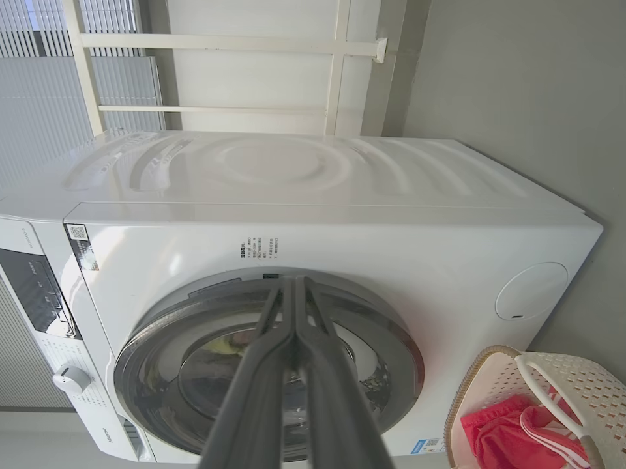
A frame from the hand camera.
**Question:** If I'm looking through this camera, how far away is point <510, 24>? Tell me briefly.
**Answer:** Maybe 0.576 m.

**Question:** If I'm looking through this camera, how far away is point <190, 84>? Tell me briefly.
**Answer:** Maybe 0.971 m.

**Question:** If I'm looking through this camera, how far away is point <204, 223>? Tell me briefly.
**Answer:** Maybe 0.348 m.

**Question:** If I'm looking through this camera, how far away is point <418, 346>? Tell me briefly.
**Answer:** Maybe 0.479 m.

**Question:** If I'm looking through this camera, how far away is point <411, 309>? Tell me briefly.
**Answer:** Maybe 0.435 m.

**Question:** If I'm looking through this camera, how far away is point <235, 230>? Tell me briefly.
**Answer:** Maybe 0.351 m.

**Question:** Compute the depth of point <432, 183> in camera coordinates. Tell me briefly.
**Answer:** 0.489 m from the camera.

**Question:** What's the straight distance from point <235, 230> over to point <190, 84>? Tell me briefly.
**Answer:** Estimated: 0.836 m.

